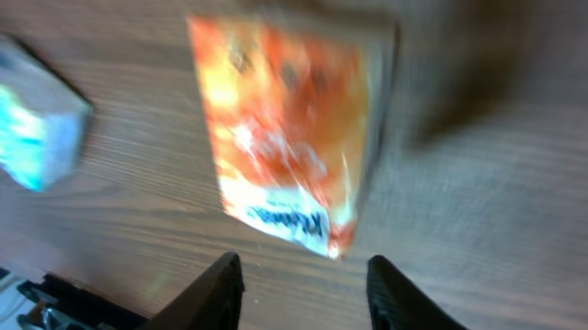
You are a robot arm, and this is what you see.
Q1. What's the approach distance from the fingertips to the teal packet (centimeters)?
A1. about 6.6 cm

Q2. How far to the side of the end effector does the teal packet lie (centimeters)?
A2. 12.1 cm left

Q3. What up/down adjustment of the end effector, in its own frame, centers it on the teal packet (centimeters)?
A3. 2.9 cm up

